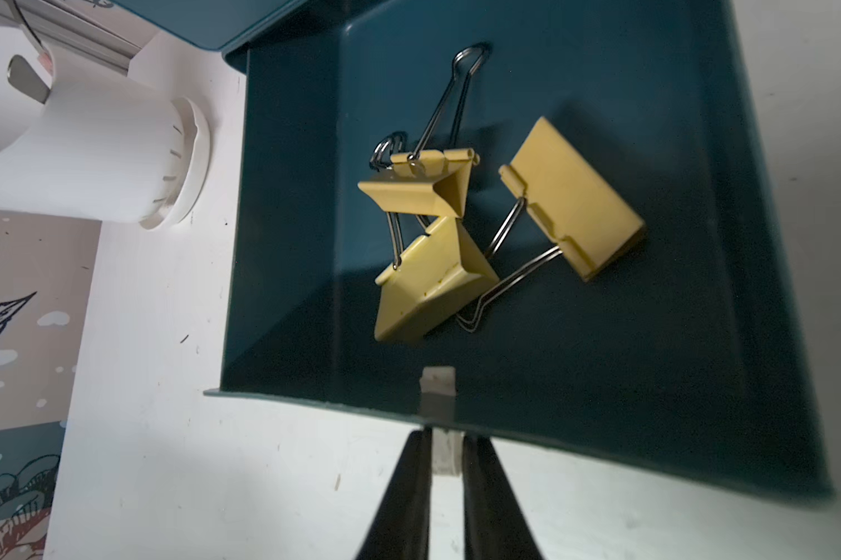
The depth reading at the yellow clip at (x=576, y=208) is 12.7 cm.
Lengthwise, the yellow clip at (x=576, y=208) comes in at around 4.9 cm.
